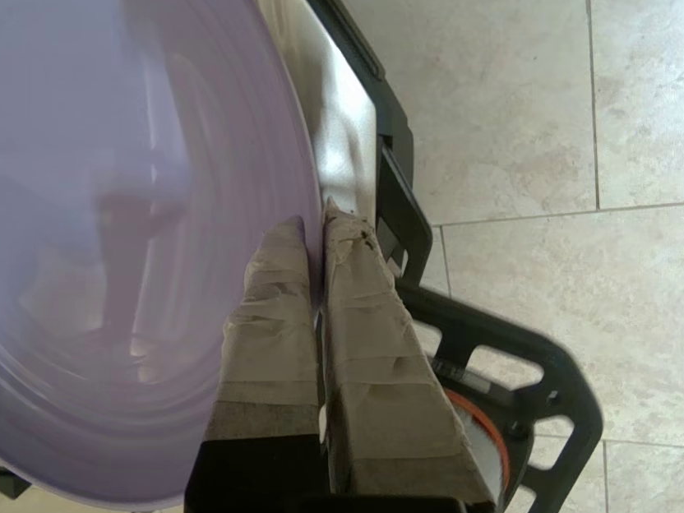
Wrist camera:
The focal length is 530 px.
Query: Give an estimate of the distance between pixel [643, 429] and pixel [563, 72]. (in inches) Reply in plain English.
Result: ~18.7 inches
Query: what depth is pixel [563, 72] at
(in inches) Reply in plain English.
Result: The depth is 24.3 inches.
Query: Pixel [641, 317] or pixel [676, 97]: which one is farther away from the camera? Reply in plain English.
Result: Pixel [641, 317] is the farther one.
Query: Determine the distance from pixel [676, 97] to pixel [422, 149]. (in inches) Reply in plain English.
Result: That's roughly 10.4 inches.
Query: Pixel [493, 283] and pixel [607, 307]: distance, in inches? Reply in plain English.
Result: Straight line: 5.3 inches.
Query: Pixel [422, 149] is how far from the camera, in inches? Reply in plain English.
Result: Roughly 27.5 inches from the viewpoint.
